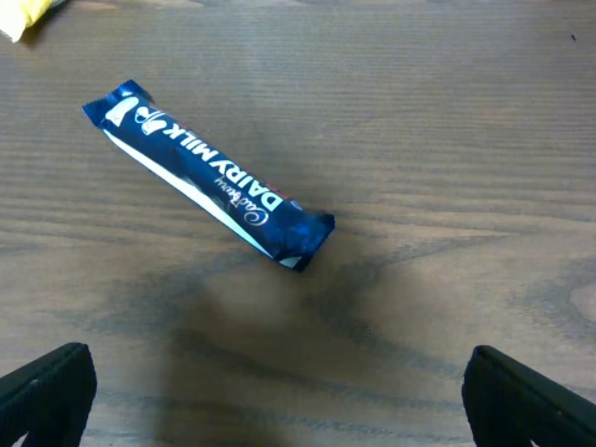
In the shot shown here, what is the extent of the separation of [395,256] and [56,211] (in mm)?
182

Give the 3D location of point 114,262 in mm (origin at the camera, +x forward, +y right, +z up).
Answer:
(201, -94, -20)

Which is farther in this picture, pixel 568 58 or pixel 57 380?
pixel 568 58

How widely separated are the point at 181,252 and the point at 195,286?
0.064 feet

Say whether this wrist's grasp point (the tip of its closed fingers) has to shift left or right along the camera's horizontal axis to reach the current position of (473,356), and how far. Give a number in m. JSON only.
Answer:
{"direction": "right", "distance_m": 0.047}

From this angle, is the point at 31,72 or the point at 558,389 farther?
the point at 31,72

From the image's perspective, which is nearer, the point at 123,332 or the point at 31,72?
the point at 123,332

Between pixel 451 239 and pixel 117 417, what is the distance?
18.4 centimetres

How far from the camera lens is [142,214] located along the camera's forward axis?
21.3 centimetres

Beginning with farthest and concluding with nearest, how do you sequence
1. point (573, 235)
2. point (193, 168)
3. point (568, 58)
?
point (568, 58) > point (573, 235) > point (193, 168)

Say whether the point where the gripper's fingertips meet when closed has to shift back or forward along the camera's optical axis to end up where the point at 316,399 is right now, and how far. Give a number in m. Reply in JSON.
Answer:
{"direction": "forward", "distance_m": 0.086}

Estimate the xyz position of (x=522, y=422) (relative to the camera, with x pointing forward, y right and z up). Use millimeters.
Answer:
(78, 42, -38)

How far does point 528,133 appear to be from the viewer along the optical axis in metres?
0.248

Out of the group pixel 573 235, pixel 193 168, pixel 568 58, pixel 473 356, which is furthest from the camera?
pixel 568 58

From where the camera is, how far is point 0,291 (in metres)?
0.192

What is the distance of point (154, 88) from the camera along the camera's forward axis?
24.7 centimetres

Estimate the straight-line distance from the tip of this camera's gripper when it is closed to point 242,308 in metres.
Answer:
0.103

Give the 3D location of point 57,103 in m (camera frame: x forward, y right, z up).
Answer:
(0.239, -0.148, 0.074)

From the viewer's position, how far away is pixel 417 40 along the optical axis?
10.83 inches

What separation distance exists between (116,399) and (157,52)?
0.686 feet

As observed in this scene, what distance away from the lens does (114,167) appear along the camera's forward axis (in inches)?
8.79

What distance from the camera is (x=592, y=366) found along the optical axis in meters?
0.194

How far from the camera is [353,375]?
18.6 centimetres

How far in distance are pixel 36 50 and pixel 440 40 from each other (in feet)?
0.885

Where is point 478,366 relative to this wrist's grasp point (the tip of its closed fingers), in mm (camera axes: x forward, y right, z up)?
(-3, 47, 2)

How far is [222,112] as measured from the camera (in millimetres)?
242

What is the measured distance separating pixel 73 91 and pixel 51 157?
0.049m
